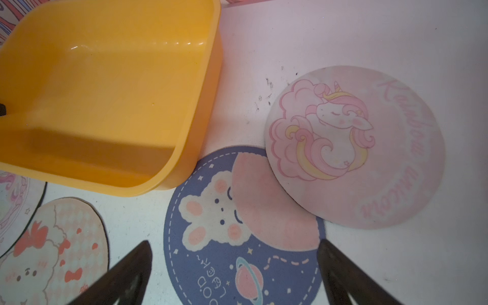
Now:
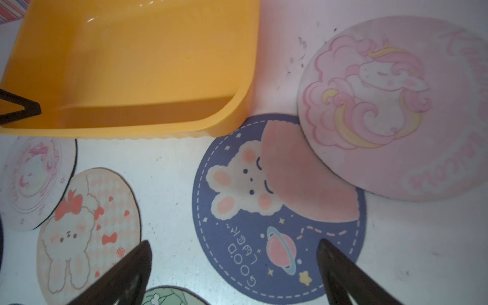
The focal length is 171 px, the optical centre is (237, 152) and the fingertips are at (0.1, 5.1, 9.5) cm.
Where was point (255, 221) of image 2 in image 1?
[224, 252]
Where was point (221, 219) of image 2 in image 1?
[192, 251]
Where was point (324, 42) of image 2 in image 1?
[288, 83]
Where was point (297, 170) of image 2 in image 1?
[264, 200]
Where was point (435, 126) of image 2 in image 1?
[379, 160]
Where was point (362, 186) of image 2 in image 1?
[321, 216]
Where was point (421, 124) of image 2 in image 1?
[368, 159]
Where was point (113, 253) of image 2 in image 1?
[76, 292]
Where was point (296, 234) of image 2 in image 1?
[263, 264]
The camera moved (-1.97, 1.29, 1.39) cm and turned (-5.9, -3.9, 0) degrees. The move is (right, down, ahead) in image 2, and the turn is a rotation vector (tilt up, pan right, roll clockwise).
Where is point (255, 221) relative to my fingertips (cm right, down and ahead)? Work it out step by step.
Same point in image 1: (224, 252)
Lens distortion: small
With the camera's turn undone = (224, 252) rotated by (5.9, 3.9, 0) degrees = (236, 229)
Disparity in x = 236 − 255 = -19 px
Pixels from centre = 236 − 237 = -1 px
Depth = (focal length × move right − pixels from centre × move ahead) / disparity = (171 × (-1.97) − (-1) × 1.39) / (-19) = (-336.87 − (-1.39)) / (-19) = -335.48 / (-19) = 17.7 cm
Right of the camera ≈ 1.8 cm
Down from the camera ≈ 6.7 cm
Offset = (right, down, depth) − fingertips = (1.8, 6.7, 17.7) − (0.1, 5.1, 9.5) = (1.7, 1.6, 8.2) cm
Would the fingertips close on that exact spot? no
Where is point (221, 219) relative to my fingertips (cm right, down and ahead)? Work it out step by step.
Same point in image 1: (192, 251)
Lens distortion: small
With the camera's turn undone = (192, 251) rotated by (5.9, 3.9, 0) degrees = (206, 227)
Disparity in x = 206 − 221 = -15 px
Pixels from centre = 206 − 237 = -31 px
Depth = (focal length × move right − pixels from centre × move ahead) / disparity = (171 × (-1.97) − (-31) × 1.39) / (-15) = (-336.87 − (-43.09)) / (-15) = -293.78 / (-15) = 19.6 cm
Right of the camera ≈ -1.9 cm
Down from the camera ≈ 7.2 cm
Offset = (right, down, depth) − fingertips = (-1.9, 7.2, 19.6) − (0.1, 5.1, 9.5) = (-2.0, 2.1, 10.1) cm
Would the fingertips close on that exact spot? no
